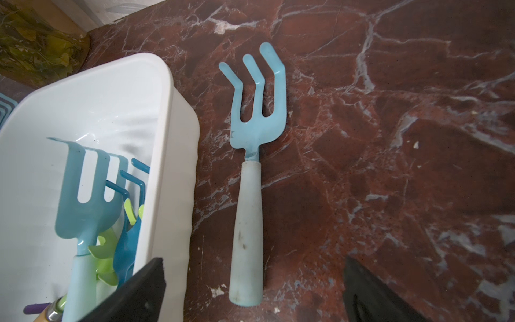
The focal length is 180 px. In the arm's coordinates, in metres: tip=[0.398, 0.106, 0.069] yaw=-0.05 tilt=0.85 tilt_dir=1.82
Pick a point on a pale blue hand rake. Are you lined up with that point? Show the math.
Pale blue hand rake: pixel (85, 219)
Going straight down, the gripper lands at: (276, 252)
Gap right in the picture ≈ -0.176 m
Gap up in the picture ≈ 0.024 m
Picture right, in the arm's axes = (cos(yaw), sin(yaw)) = (cos(-0.05), sin(-0.05)) = (0.999, -0.050)
Picture up, in the arm's axes = (-sin(yaw), cos(yaw)) = (0.050, 0.999)
Move = gap right × picture right + gap up × picture up = -0.176 × (0.999, -0.050) + 0.024 × (0.050, 0.999) = (-0.175, 0.033) m
New position = tip + move = (0.398, 0.106) + (-0.175, 0.033) = (0.223, 0.139) m
Length of the move = √((-0.175)² + 0.033²) = 0.178 m
Lined up (within 0.02 m)? 0.178 ≥ 0.02, so no
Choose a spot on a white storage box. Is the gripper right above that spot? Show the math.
White storage box: pixel (172, 156)
Going straight down, the gripper lands at: (276, 252)
Gap right in the picture ≈ -0.067 m
Gap up in the picture ≈ 0.067 m
Picture right, in the arm's axes = (cos(yaw), sin(yaw)) = (cos(-0.05), sin(-0.05)) = (0.999, -0.050)
Picture up, in the arm's axes = (-sin(yaw), cos(yaw)) = (0.050, 0.999)
Move = gap right × picture right + gap up × picture up = -0.067 × (0.999, -0.050) + 0.067 × (0.050, 0.999) = (-0.064, 0.070) m
New position = tip + move = (0.398, 0.106) + (-0.064, 0.070) = (0.334, 0.176) m
Length of the move = √((-0.064)² + 0.070²) = 0.095 m
Lined up (within 0.02 m)? 0.095 ≥ 0.02, so no
